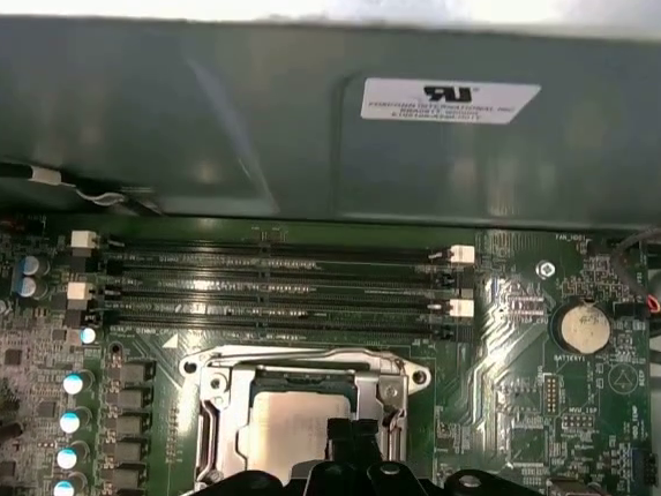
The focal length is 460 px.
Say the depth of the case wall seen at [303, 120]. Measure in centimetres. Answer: Around 9.8 cm
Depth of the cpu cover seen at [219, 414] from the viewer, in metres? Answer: Around 0.179 m
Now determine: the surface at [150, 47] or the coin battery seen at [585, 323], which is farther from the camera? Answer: The coin battery seen at [585, 323]
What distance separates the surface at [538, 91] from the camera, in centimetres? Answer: Around 8.0 cm
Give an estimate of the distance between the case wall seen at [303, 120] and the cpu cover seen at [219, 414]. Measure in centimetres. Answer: Around 12.9 cm
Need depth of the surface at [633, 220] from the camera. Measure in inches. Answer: Around 7.0 in
